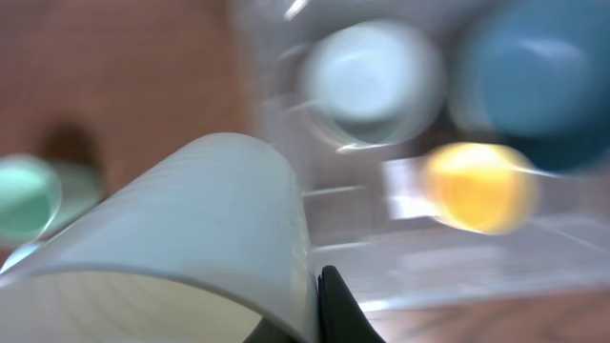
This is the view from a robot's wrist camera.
Say the depth of the spot at pixel (340, 308).
=> 0.07 metres
Please tell me the depth of the spot at pixel (407, 104) as seen from the camera.
=> 0.35 metres
Tell me the distance from the viewpoint to the spot at pixel (68, 79).
=> 0.38 metres
Can you tell how far the spot at pixel (335, 86) is from the camera?
=> 0.35 metres
I need to know: is the spot at pixel (83, 158) over 0.76 metres from the camera?
=> nope
